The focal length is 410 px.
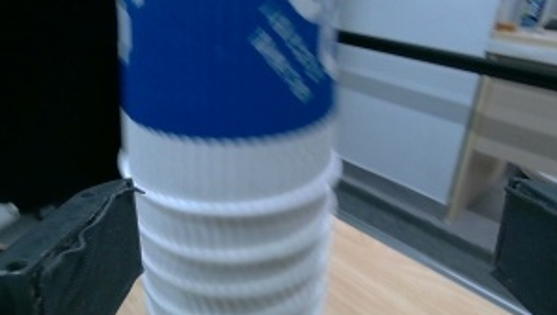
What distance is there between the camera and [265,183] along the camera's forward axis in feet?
0.390

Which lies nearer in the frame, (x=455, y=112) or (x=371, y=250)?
(x=371, y=250)

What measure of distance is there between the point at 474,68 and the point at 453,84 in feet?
1.165

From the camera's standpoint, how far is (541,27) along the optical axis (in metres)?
1.395

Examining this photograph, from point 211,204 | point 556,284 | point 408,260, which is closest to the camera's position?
point 556,284

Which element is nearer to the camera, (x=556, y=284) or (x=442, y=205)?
(x=556, y=284)

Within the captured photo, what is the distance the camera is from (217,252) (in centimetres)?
12.4

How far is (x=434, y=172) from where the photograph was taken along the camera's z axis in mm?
1590

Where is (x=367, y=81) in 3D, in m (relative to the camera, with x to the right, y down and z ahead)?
(0.366, -0.311, 1.660)

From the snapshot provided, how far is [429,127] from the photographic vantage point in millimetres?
1545

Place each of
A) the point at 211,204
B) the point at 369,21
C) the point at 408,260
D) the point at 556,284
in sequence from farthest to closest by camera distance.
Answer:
the point at 369,21
the point at 408,260
the point at 211,204
the point at 556,284

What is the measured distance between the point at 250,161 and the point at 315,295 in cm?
6.6

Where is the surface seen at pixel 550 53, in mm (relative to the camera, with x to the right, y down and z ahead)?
(802, -308, 1186)

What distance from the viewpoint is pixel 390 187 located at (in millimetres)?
1748

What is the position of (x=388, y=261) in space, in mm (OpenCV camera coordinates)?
(142, 135, 518)

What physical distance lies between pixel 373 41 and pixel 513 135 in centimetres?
59.0

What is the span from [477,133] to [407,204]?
1.401 feet

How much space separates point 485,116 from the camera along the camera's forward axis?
1430 mm

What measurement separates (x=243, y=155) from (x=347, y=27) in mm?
1637

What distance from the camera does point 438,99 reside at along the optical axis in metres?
1.484

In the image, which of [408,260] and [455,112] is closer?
[408,260]

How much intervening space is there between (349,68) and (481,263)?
91.0 cm

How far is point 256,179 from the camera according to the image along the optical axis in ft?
0.386
